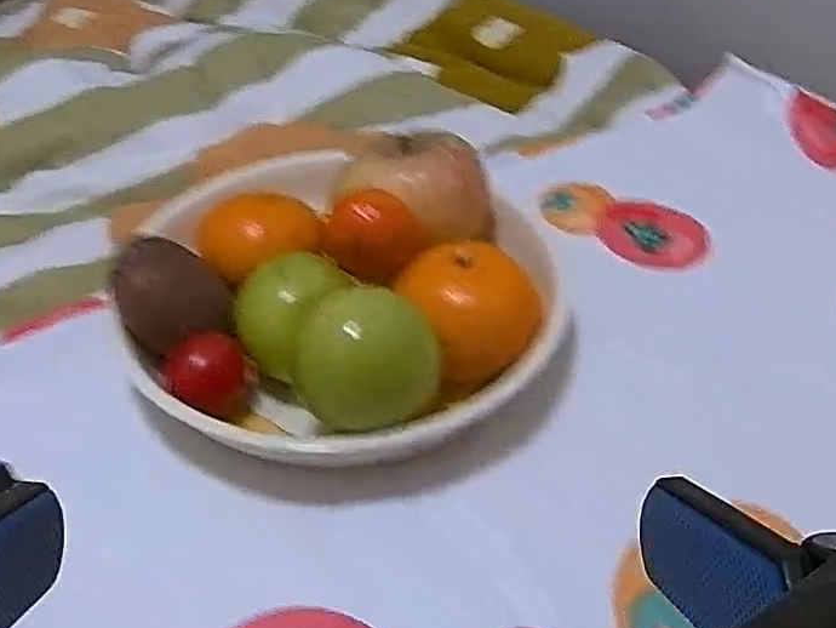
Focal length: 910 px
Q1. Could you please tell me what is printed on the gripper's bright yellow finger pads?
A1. I'm sorry, but the gripper's finger pads are blue rather than yellow, and no print is visible on them.

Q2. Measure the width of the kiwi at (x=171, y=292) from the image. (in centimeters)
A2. About 4.4 centimeters

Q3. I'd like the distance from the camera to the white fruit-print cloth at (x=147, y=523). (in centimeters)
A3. About 33.3 centimeters

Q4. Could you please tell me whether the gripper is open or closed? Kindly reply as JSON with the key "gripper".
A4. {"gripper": "open"}

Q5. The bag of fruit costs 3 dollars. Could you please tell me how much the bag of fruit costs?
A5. The bag of fruit costs 3 dollars.

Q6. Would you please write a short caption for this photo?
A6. A bowl of colourful assorted fruit rests on a patterned cloth in front of a robot gripper.

